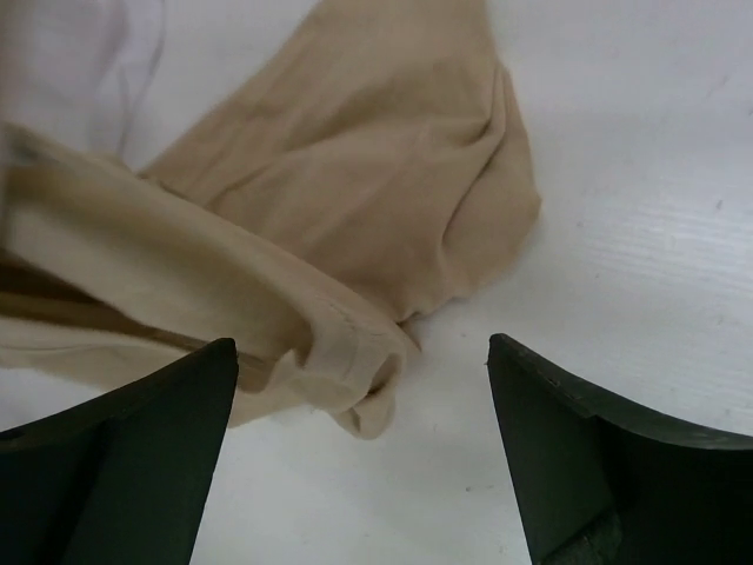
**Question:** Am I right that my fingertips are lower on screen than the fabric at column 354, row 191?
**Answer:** yes

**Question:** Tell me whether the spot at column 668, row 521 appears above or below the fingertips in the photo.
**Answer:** below

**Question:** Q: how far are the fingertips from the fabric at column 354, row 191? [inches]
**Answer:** 6.3 in

